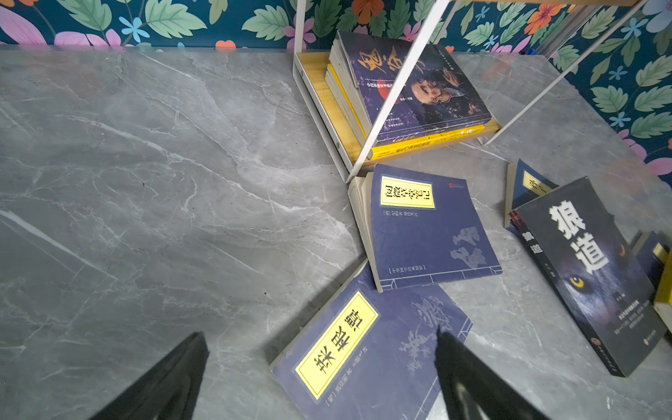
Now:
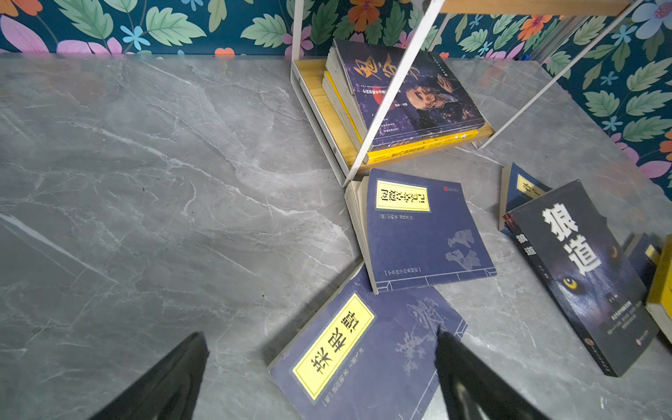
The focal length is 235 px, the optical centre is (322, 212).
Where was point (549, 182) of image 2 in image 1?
[555, 179]
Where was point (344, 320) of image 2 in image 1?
[348, 319]
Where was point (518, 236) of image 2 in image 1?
[524, 234]
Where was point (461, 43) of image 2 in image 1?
[466, 37]
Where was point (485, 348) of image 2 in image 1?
[490, 347]
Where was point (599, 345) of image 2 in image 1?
[606, 345]
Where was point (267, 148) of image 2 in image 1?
[269, 143]
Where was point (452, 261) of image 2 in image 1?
[457, 259]
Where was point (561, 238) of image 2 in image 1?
[568, 236]
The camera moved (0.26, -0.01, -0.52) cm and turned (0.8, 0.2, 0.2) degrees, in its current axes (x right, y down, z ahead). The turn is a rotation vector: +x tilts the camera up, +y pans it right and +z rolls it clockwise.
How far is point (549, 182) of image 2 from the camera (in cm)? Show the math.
Match in image 1: (555, 179)
Lens distortion: small
Corrected for the turn = (555, 179) rotated by (-0.8, -0.2, -0.2) degrees = (553, 182)
Disparity in x = 553 - 549 = 4 px, too small to triangulate
Estimated depth ≈ 42.8 cm
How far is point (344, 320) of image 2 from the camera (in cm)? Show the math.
Match in image 1: (348, 319)
Lens distortion: small, but non-square pixels can throw off triangulation
Estimated depth ≈ 23.5 cm
